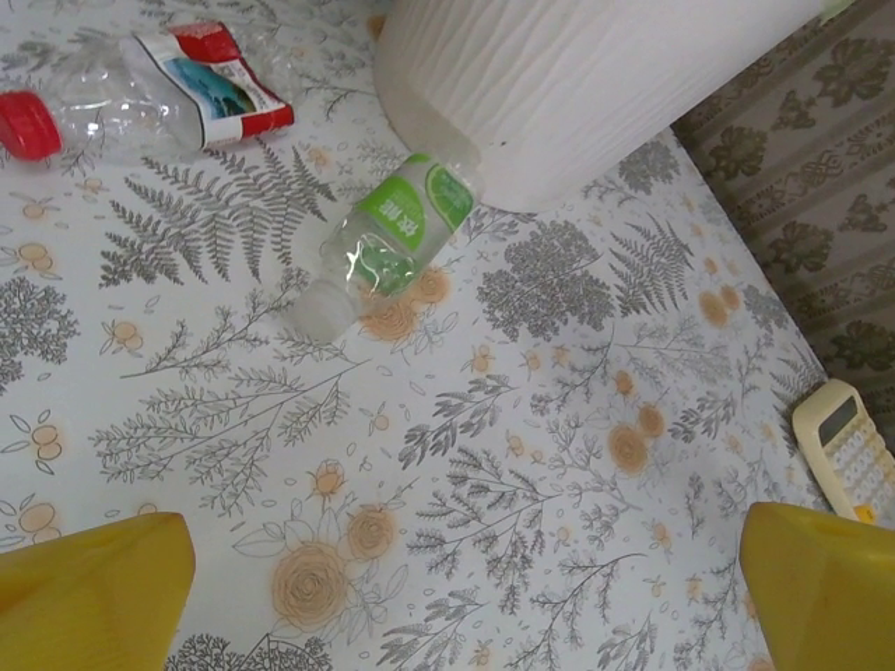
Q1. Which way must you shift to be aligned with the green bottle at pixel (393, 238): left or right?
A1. Left

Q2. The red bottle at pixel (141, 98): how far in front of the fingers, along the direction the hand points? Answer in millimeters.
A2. 266 millimeters

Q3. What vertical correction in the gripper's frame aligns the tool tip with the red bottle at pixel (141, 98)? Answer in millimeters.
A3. Up 60 millimeters

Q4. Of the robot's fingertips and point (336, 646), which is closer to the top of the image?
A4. The robot's fingertips

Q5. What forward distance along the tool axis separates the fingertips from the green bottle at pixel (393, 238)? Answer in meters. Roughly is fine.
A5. 0.25 meters

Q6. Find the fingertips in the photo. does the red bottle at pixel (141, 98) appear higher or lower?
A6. Higher

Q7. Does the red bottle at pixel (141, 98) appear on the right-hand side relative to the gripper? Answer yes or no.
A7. No

